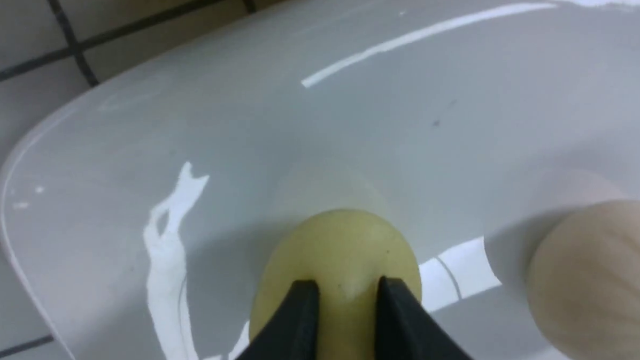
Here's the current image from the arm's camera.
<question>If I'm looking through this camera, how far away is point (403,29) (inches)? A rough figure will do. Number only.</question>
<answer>5</answer>
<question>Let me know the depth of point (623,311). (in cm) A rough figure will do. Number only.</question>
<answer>12</answer>
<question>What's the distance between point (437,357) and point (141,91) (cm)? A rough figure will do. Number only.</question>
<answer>9</answer>
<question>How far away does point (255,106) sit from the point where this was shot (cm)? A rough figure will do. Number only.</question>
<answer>13</answer>
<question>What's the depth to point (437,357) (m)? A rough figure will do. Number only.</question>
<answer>0.08</answer>
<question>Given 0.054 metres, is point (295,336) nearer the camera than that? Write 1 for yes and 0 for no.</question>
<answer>0</answer>
